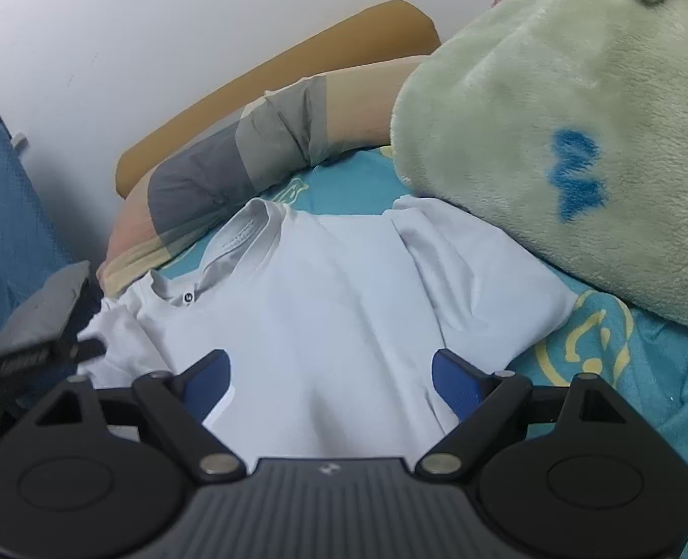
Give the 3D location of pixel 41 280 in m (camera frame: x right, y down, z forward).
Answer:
(-0.841, 0.011, 0.811)

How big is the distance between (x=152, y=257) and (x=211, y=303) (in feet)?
0.751

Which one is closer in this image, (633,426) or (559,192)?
(633,426)

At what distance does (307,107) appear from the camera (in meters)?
0.505

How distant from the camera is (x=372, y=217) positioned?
1.034ft

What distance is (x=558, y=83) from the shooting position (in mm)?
171

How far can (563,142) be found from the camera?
0.179 metres

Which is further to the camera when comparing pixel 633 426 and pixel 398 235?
pixel 398 235

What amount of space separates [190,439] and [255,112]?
22.43 inches

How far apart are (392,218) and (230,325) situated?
6.41 inches

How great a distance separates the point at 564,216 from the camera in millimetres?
193

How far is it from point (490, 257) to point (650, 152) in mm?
124

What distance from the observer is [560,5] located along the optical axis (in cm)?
16.1

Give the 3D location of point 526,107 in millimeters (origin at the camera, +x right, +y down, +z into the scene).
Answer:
(111, -102, 193)

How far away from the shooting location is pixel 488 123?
0.217 m

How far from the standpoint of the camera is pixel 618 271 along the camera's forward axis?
0.173 meters

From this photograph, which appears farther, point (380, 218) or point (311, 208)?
point (311, 208)

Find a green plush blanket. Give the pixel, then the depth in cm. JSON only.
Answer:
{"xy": [581, 127], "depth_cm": 16.8}
